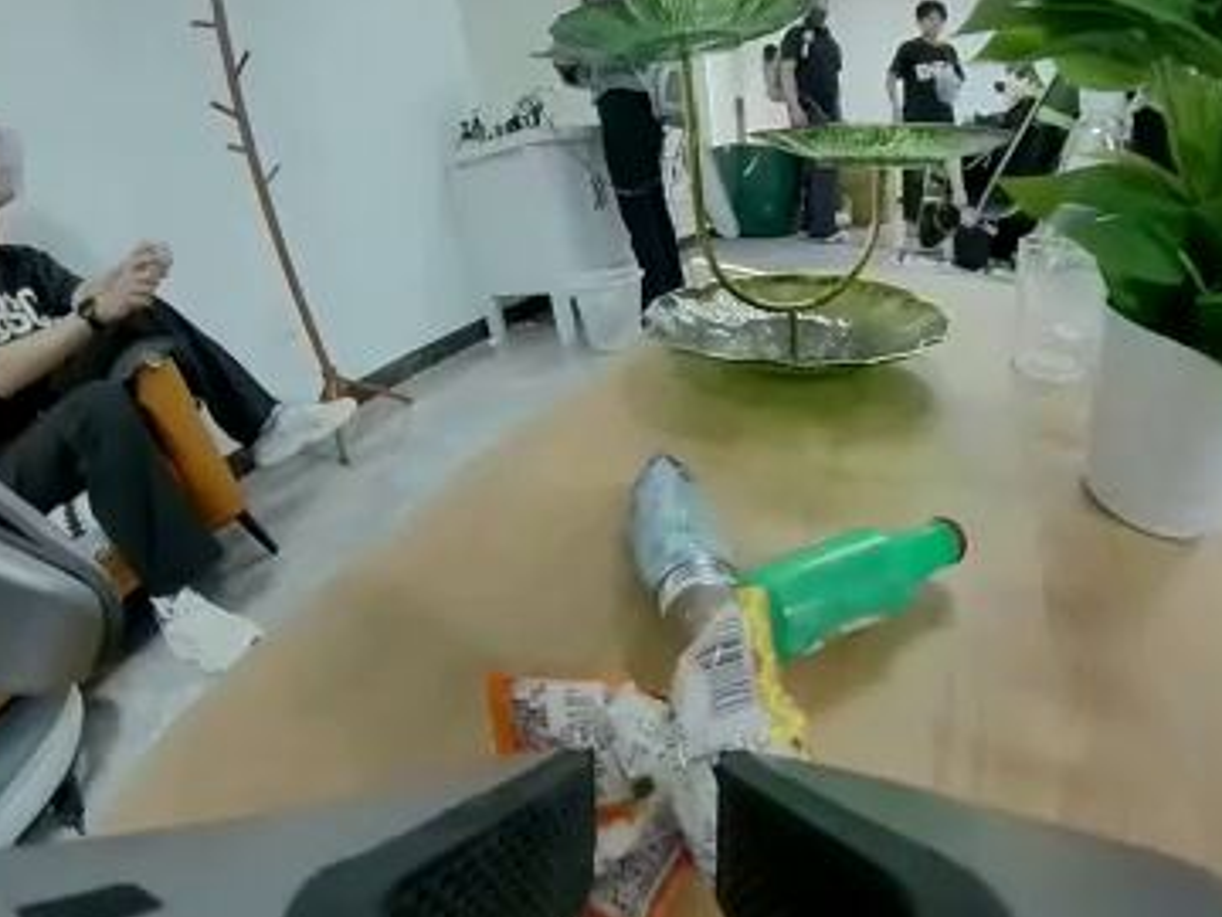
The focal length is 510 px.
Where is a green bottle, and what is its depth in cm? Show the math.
Location: (840, 585)
Edges: (844, 535), (881, 615)
Span in the image = sqrt((881 - 844)^2 + (615 - 535)^2) = 88 px
Physical span ≈ 3.2 cm
Depth = focal length * physical span / span in the image = 510 * 3.2 / 88 = 18.5 cm
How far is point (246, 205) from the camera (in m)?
1.251
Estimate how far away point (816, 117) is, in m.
2.697
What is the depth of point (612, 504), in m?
0.276
